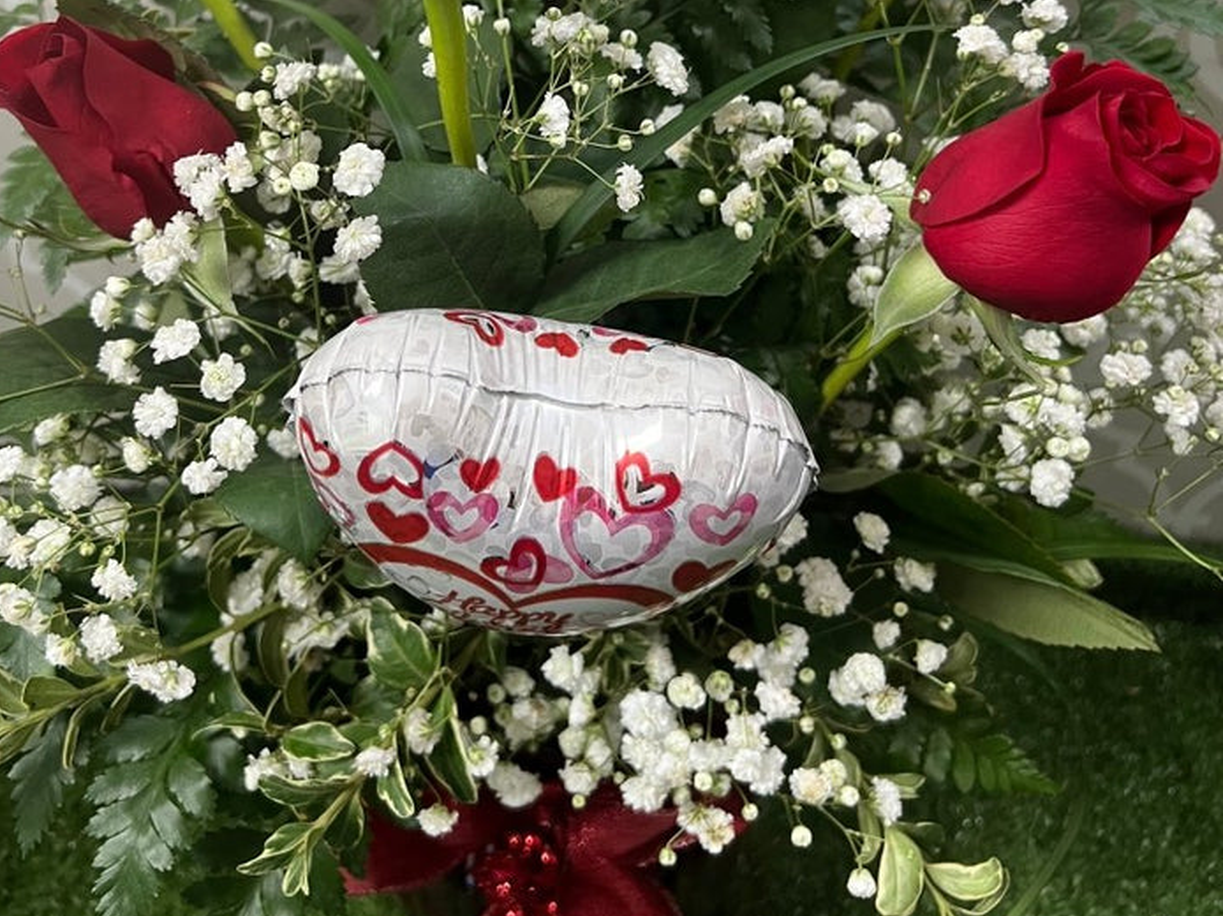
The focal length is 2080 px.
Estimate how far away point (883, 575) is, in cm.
47.6
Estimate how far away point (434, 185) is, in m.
0.41
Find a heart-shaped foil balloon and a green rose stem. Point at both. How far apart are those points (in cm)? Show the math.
Heart-shaped foil balloon: at (545, 465), depth ≈ 38.4 cm
Green rose stem: at (446, 41), depth ≈ 41.6 cm
Gap in the image plane ≈ 8.3 cm
Depth gap = 41.6 - 38.4 = 3.2 cm
Distance = √(gap in the image plane² + depth gap²) = √(8.3² + 3.2²) = 8.9 cm
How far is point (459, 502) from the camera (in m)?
0.39
